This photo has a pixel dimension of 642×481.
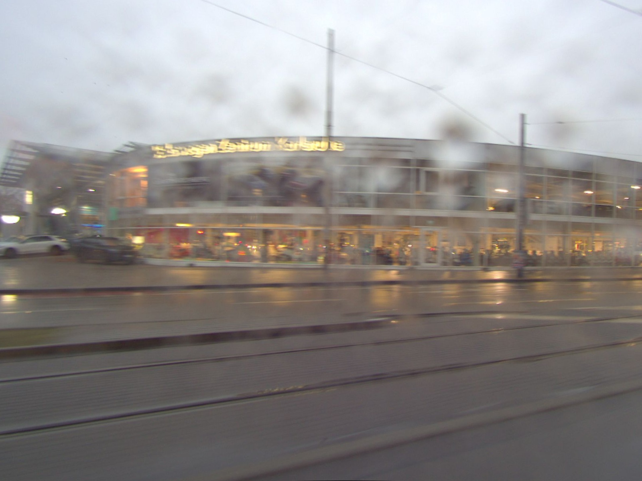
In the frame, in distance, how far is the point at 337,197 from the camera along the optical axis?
22085 millimetres

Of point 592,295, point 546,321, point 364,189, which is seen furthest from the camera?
point 364,189

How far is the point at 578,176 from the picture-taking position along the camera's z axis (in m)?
26.5

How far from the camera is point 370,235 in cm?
2211

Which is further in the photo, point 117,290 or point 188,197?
point 188,197

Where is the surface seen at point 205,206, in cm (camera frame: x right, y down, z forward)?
(-677, -191, 2387)

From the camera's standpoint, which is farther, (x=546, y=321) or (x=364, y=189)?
(x=364, y=189)

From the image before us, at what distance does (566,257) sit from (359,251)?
13.3 metres

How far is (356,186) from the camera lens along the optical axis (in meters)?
22.9

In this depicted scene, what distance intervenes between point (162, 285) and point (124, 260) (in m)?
14.1

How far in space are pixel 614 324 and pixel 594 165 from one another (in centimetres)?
2205

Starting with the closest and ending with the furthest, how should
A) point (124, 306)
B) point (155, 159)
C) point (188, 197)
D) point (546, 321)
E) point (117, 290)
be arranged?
point (546, 321) → point (124, 306) → point (117, 290) → point (188, 197) → point (155, 159)

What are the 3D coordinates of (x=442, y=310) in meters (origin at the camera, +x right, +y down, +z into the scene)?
(2.64, 1.45, 8.40)

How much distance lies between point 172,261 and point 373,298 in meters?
12.6

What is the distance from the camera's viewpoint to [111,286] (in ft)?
46.1

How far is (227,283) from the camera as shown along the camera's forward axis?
15071mm

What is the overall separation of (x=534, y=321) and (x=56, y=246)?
3439cm

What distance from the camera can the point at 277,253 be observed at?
26.4 meters

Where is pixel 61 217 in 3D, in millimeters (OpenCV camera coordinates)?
(-22639, -1915, 36363)

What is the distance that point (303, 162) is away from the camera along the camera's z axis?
22.4m

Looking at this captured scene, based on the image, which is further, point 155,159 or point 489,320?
point 155,159

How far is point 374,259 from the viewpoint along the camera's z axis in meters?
22.1

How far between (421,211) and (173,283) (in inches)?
537
